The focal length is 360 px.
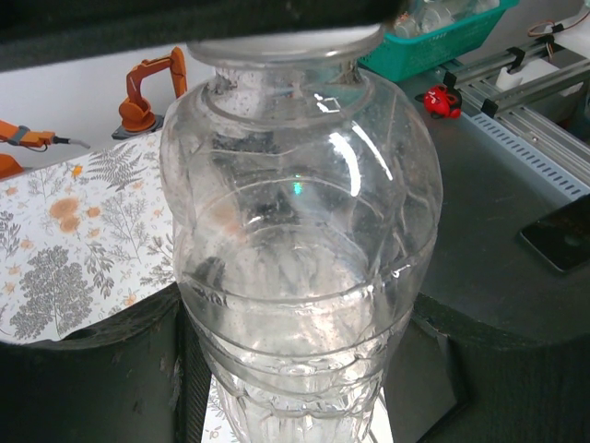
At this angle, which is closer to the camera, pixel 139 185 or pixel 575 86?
pixel 139 185

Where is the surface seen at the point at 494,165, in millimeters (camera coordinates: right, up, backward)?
(339, 94, -598)

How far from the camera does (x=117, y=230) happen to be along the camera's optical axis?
0.560 metres

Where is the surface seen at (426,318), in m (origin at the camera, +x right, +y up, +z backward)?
(0.032, -0.023, -0.085)

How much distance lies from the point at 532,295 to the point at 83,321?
581mm

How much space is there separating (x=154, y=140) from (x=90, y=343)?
2.241 ft

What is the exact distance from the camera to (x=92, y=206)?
592mm

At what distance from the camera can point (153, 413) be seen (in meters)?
0.079

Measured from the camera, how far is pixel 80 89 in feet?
2.166

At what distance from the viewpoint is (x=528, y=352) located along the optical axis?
0.042 m

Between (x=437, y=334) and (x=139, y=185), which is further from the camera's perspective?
(x=139, y=185)

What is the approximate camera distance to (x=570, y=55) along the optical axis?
2.512 feet

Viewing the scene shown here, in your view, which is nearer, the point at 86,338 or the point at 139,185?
the point at 86,338

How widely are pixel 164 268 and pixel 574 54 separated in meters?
0.927

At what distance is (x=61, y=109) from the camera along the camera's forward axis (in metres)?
0.669

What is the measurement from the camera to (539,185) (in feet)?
1.860

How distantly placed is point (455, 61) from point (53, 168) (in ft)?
2.798
